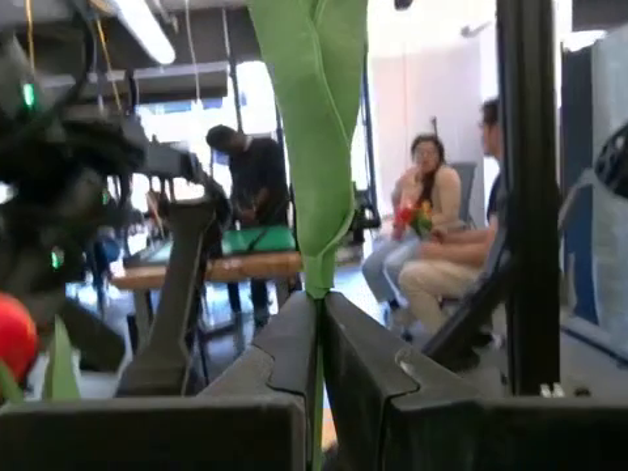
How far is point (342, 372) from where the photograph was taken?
0.081m

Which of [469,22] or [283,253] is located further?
[469,22]

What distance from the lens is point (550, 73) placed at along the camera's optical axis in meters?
0.377

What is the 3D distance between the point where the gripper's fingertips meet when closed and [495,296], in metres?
0.335

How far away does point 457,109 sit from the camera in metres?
3.854

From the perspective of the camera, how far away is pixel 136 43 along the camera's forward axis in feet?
12.045

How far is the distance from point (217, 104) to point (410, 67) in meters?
1.740

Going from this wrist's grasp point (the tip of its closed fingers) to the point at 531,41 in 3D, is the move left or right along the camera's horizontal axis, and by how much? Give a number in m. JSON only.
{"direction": "right", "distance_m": 0.183}

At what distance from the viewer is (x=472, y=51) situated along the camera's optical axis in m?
3.846

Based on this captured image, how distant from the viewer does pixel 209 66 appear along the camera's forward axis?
12.254ft

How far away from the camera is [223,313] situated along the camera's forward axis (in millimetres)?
2882

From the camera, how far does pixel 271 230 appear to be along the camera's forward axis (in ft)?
6.390

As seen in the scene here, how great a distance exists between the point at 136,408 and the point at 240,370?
3.2 centimetres

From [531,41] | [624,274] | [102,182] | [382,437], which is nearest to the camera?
[382,437]

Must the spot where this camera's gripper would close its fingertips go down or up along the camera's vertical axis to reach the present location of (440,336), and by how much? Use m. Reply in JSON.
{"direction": "down", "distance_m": 0.077}

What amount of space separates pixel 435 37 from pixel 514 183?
3.934m

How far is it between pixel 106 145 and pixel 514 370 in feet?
1.351

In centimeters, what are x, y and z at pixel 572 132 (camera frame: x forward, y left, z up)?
(288.9, -167.0, 66.7)

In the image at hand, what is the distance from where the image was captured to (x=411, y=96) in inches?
151.97

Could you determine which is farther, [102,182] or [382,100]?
[382,100]

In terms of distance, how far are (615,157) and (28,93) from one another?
67.7cm

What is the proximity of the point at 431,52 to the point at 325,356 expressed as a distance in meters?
4.216

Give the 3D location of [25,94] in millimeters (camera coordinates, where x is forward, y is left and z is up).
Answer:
(212, 154, 75)

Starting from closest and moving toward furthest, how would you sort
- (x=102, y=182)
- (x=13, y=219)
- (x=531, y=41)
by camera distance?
(x=13, y=219)
(x=102, y=182)
(x=531, y=41)

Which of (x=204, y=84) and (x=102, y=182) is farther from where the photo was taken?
(x=204, y=84)

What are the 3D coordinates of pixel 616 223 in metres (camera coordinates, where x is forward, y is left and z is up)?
(2.437, -1.643, 0.067)

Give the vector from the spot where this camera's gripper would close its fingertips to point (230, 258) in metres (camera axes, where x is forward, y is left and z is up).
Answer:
(1.605, 0.344, -0.074)
